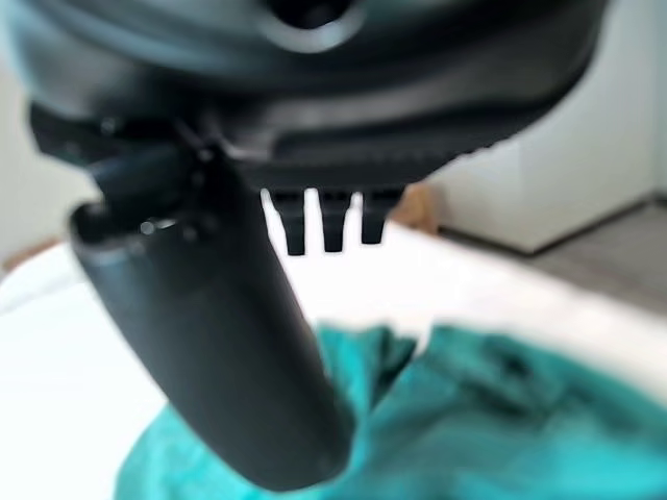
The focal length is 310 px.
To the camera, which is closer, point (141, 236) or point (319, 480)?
point (141, 236)

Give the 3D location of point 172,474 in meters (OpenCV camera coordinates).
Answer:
(-0.102, 0.136, 0.199)

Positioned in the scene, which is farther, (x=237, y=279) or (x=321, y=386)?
(x=321, y=386)

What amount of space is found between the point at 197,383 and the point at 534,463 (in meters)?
0.182

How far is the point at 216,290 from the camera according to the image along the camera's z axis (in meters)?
0.060

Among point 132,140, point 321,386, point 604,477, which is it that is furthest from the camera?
point 604,477

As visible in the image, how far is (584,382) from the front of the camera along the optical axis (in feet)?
0.575

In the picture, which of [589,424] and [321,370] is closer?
[321,370]

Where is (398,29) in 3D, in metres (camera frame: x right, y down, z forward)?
(0.009, -0.031, 0.042)

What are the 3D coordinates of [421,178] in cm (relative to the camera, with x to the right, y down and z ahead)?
(2.2, -2.0, 7.7)

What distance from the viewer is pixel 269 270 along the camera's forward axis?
0.068m

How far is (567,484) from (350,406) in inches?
4.32

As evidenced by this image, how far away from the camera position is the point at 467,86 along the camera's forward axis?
4.8cm

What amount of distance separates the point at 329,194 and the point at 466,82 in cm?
5.9

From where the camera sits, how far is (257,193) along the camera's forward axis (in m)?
0.066

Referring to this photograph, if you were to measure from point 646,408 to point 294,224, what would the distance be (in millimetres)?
198

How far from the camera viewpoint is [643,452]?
141 millimetres

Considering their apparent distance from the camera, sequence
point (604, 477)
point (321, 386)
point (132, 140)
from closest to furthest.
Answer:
point (132, 140)
point (321, 386)
point (604, 477)

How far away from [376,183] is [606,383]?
191 millimetres

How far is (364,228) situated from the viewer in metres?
0.127

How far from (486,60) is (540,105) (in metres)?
0.015

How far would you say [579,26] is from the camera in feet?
0.145

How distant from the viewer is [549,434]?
171mm
